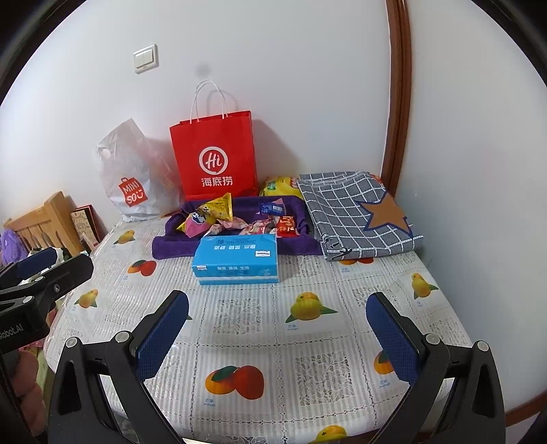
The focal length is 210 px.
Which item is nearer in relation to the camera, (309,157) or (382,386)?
(382,386)

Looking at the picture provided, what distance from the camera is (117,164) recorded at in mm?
444

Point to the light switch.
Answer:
(146, 59)

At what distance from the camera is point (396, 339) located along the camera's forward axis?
0.072m

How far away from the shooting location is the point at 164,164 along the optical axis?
1.878ft

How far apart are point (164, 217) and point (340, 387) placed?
2.101ft

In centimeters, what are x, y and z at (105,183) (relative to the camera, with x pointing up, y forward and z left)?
(15.8, 49.3, 55.6)

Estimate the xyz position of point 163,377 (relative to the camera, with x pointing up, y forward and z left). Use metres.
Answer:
(-0.217, 0.225, 0.171)

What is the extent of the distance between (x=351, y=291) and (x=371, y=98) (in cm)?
59.1

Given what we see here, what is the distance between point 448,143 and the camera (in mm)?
371

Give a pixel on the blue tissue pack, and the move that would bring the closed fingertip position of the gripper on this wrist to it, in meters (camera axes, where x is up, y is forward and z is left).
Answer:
[237, 259], offset (-0.010, 0.230, 0.072)

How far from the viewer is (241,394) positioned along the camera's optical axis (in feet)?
0.715

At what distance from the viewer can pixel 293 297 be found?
0.359 m

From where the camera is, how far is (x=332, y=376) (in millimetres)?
238

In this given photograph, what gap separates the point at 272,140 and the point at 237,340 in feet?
1.853

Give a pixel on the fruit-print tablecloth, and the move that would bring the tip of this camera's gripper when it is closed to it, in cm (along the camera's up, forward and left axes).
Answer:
(308, 342), offset (-12.8, 15.5, -4.4)

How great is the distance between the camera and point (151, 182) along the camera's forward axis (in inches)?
20.48

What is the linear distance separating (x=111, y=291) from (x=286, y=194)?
1.756 feet

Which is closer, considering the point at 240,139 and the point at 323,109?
the point at 240,139

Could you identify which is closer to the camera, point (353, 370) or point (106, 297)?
point (353, 370)
